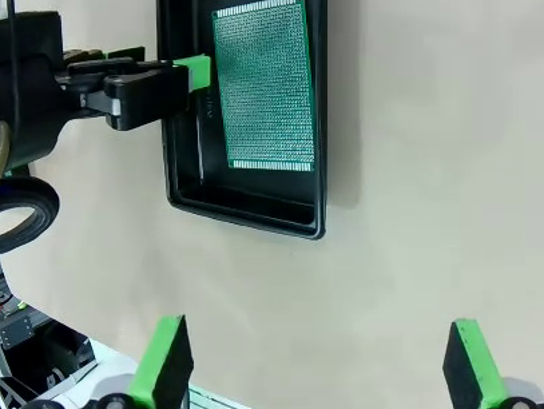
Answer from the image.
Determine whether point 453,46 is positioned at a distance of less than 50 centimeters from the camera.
yes
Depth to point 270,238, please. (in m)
It's 0.372 meters away.
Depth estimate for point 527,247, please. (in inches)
10.2 inches or so.
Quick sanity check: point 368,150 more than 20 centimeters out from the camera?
yes
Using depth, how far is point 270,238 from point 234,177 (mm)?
It comes to 55 millimeters.
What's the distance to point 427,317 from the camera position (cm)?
About 31.2 centimeters.
